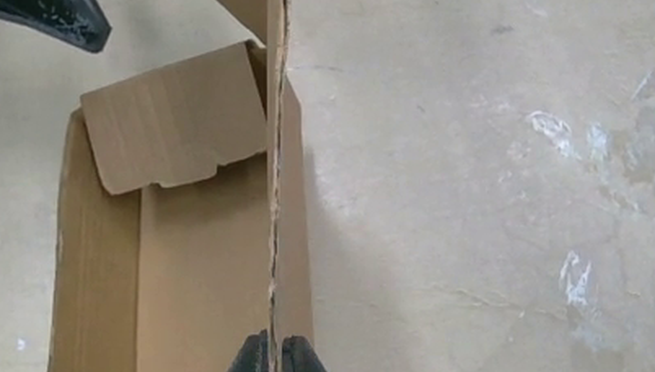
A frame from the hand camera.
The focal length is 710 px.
Point <639, 185> is at a depth of 33.6 cm.
Relative to the camera, point <396, 240> sits at a depth of 33.6 cm.
Point <401, 351> appears at a camera distance of 31.4 cm.
Going straight from point <639, 185> to point <315, 322> covers 16.3 cm.
Looking through the camera, point <171, 270> is about 33.0 cm away.
The depth of point <461, 129> is 35.8 cm.
